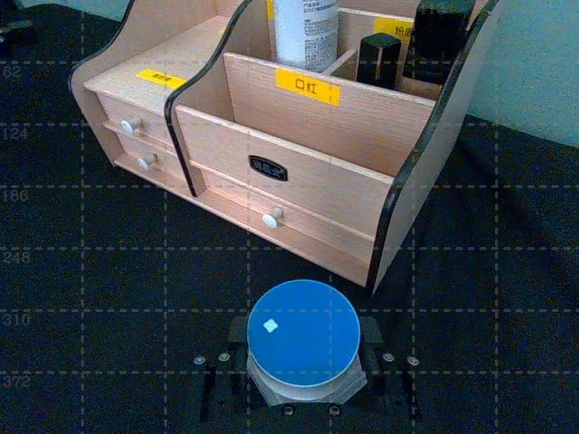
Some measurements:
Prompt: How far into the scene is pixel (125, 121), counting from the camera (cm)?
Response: 28.2 cm

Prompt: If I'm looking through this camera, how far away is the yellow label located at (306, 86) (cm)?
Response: 23.9 cm

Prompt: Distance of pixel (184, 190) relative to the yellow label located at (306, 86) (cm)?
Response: 14.0 cm

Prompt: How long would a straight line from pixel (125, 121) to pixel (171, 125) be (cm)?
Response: 5.9 cm

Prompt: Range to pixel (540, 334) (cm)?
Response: 21.3 cm

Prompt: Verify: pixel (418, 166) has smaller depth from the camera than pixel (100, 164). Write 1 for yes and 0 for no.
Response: 1

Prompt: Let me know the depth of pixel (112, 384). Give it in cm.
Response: 21.2 cm

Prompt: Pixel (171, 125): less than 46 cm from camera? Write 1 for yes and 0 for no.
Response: 1

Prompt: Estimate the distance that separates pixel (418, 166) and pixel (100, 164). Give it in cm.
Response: 30.6 cm

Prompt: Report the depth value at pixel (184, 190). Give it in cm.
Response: 30.9 cm

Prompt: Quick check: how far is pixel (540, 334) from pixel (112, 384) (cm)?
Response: 25.9 cm

